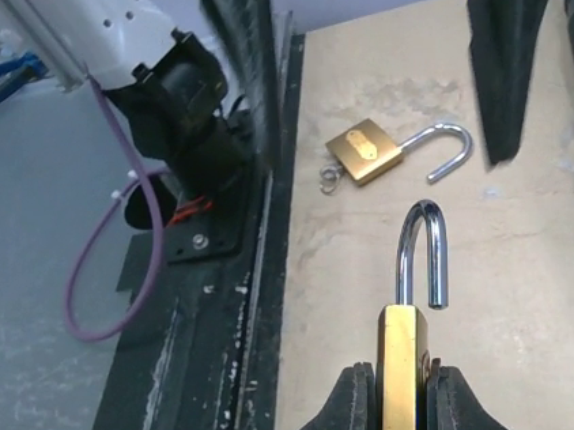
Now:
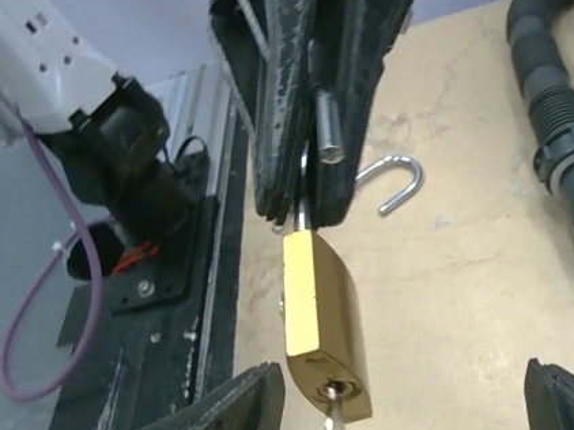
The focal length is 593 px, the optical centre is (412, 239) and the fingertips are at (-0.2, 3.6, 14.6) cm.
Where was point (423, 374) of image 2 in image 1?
[465, 342]
